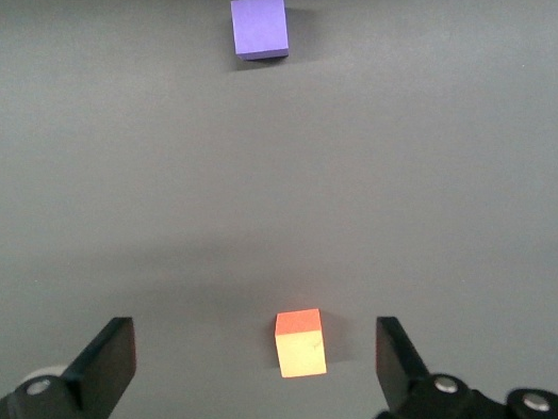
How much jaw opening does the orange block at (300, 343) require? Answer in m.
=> roughly 0.062m
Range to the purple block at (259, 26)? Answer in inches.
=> It's 18.8in away.
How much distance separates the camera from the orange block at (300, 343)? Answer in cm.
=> It's roughly 54.0cm from the lens.
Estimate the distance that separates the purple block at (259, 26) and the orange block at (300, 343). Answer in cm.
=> 40.1cm or so.
